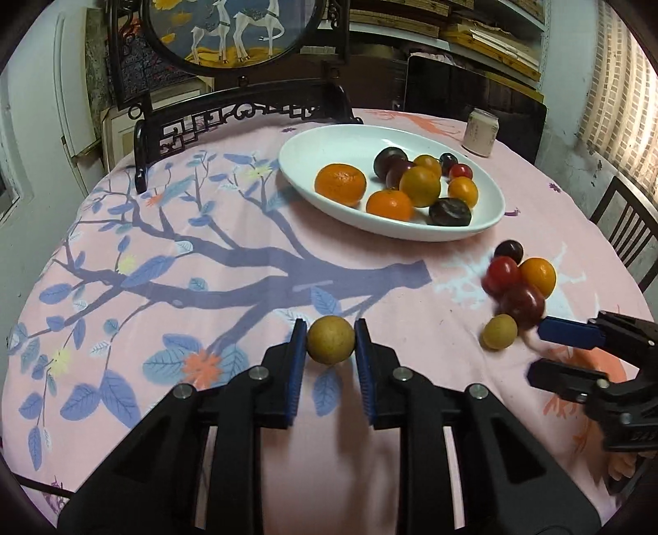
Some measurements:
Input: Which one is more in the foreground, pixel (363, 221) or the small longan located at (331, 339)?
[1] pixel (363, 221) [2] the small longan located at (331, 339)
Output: 2
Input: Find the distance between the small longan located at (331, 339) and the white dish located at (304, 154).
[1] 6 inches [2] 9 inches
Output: 2
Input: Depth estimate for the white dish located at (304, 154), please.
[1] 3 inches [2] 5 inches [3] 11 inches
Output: 3
